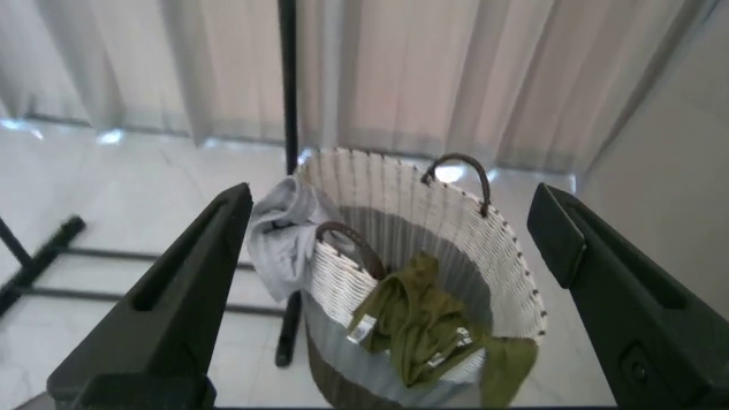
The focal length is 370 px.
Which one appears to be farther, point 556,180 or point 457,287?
point 556,180

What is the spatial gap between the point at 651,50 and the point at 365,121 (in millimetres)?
991

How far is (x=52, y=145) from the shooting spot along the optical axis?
1.46 metres

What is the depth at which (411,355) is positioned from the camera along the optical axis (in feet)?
1.52

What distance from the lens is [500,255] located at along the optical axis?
25.87 inches

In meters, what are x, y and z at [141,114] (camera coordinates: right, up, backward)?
(-0.935, 0.378, -1.560)

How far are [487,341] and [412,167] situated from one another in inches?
14.95

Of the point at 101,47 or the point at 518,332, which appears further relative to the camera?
the point at 101,47

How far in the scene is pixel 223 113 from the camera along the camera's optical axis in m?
1.53

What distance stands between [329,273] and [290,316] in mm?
454

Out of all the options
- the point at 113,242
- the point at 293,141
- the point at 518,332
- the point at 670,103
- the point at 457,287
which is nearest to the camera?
the point at 518,332

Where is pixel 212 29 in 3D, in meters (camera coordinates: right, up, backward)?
(-0.539, 0.622, -1.325)

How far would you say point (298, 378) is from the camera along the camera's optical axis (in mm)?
863

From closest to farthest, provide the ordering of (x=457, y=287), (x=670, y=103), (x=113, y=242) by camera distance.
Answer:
1. (x=457, y=287)
2. (x=670, y=103)
3. (x=113, y=242)

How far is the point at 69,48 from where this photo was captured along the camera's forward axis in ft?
4.37

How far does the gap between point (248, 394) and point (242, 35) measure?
45.60 inches

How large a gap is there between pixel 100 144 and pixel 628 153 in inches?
74.41

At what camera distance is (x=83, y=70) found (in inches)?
54.78

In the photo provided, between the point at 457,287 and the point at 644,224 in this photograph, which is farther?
the point at 644,224

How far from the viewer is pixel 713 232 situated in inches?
32.76

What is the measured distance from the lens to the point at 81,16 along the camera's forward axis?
1308 millimetres

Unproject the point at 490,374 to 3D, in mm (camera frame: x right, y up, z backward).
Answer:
(165, -224, -492)

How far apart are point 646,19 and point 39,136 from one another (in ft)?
7.38
